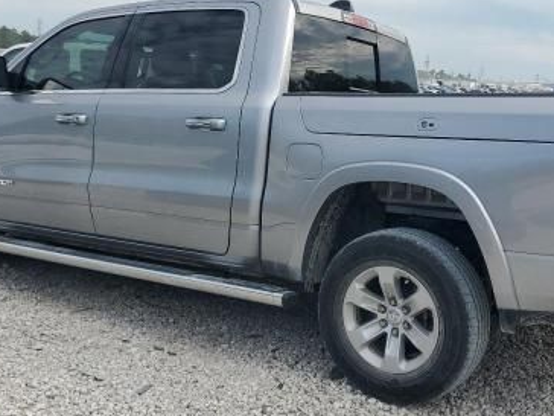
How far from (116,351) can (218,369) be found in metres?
0.61

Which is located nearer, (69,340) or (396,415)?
(396,415)

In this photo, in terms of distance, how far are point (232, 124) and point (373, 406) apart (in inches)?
61.7

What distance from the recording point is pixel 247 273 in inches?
161

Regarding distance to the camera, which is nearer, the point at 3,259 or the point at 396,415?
the point at 396,415

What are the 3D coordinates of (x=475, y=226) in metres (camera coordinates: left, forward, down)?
(-0.84, 3.25, 0.08)

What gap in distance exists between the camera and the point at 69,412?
11.3ft

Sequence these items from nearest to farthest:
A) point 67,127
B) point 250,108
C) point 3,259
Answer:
point 250,108 < point 67,127 < point 3,259

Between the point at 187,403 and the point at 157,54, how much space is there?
2.05m

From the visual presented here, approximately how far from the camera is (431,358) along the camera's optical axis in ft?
11.0

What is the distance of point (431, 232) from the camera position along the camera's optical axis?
3.73m

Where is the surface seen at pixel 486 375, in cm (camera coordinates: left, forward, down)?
(-107, 389, 85)

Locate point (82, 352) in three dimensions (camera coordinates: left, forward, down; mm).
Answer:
(1021, 4142, 763)

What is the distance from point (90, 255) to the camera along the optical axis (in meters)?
4.72

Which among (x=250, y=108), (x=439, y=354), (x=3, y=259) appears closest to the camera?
(x=439, y=354)

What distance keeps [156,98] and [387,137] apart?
4.89 ft

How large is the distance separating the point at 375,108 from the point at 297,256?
83 centimetres

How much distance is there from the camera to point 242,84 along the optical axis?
4.03 m

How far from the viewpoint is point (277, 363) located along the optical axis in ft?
13.2

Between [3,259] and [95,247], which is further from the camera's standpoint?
[3,259]

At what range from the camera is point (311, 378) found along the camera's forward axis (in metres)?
3.84

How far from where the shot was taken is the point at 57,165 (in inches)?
190

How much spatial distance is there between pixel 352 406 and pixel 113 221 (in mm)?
1846
